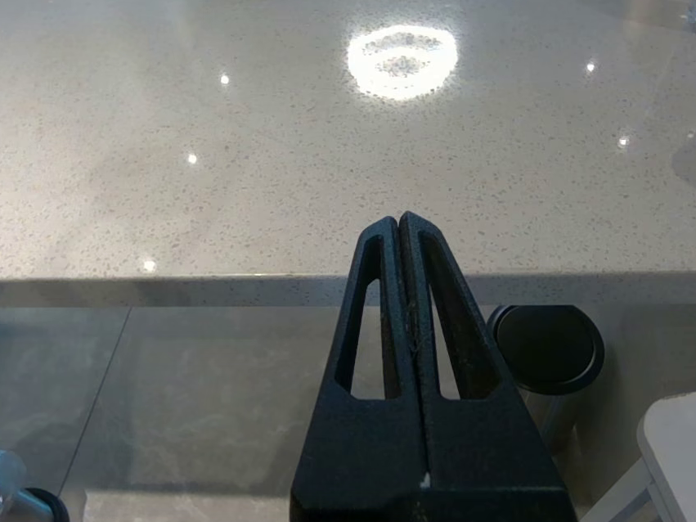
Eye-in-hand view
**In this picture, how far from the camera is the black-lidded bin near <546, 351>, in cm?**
Somewhere near 88.6 centimeters.

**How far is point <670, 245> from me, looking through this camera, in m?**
It's about 0.354 meters away.

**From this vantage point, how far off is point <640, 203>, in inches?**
Somewhere near 15.0 inches.

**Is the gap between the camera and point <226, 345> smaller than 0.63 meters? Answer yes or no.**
no

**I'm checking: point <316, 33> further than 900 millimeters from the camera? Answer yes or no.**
no

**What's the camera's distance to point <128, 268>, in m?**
Point <128, 268> sits about 0.382 meters away.

